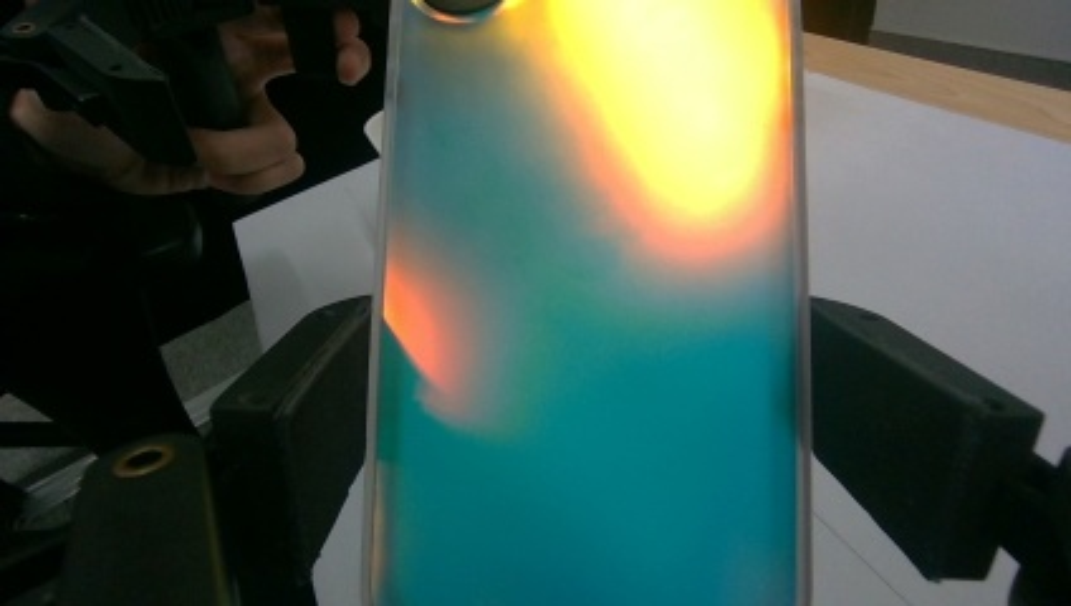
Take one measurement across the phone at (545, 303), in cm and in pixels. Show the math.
Physical size ~ 6.3 cm
Edge pixels: (377, 303), (807, 303)
Size in pixels = 807 - 377 = 430 px
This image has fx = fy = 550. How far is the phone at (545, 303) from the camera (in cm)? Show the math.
Distance from the camera = focal length * physical size / size in pixels = 550 * 6.3 / 430 = 8.1 cm
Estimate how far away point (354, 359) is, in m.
0.079
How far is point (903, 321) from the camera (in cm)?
27.9
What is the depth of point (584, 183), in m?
0.081
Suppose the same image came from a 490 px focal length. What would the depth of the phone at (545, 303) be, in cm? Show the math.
Distance from the camera = focal length * physical size / size in pixels = 490 * 6.3 / 430 = 7.2 cm
